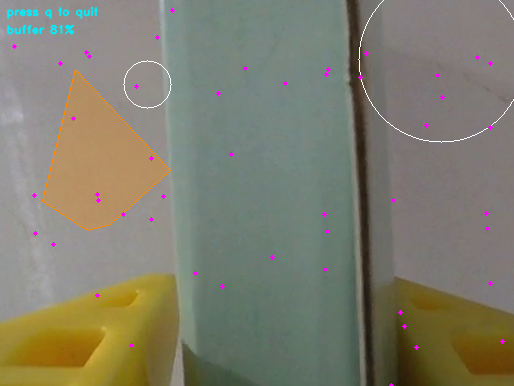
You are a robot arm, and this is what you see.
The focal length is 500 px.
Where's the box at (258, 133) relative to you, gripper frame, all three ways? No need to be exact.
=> left: 0 cm, up: 4 cm, back: 1 cm
